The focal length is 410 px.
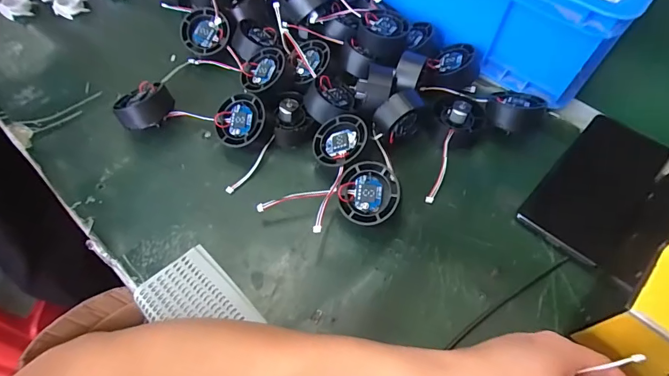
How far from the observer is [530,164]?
39.4cm

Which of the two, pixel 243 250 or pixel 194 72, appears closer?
pixel 243 250

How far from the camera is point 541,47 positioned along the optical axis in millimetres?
395

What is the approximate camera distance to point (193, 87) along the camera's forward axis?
1.541ft

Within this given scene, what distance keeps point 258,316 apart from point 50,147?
10.23 inches

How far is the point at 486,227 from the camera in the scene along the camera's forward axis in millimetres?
361

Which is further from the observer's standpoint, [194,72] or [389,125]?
[194,72]

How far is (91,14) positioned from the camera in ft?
1.67

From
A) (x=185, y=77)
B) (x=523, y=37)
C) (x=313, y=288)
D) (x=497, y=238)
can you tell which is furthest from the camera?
(x=185, y=77)

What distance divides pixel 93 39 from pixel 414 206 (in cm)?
42.3

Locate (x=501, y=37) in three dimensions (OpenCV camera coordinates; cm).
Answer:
(17.1, -15.4, 41.9)

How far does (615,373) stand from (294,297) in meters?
0.22

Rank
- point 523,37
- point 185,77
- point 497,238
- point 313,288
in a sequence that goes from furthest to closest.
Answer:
point 185,77
point 523,37
point 497,238
point 313,288

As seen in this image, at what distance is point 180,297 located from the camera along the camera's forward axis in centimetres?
31.5

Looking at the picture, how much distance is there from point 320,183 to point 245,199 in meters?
0.07

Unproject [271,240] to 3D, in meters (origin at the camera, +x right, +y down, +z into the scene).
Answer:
(-0.054, 0.045, 0.347)

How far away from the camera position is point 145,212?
0.35 m

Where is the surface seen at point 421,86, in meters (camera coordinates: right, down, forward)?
(0.093, -0.108, 0.435)

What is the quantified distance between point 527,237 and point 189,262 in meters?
0.29

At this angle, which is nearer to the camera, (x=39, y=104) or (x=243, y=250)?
(x=243, y=250)

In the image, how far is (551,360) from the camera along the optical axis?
22.7 centimetres

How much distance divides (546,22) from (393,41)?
0.460ft

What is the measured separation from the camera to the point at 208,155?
39.2 centimetres
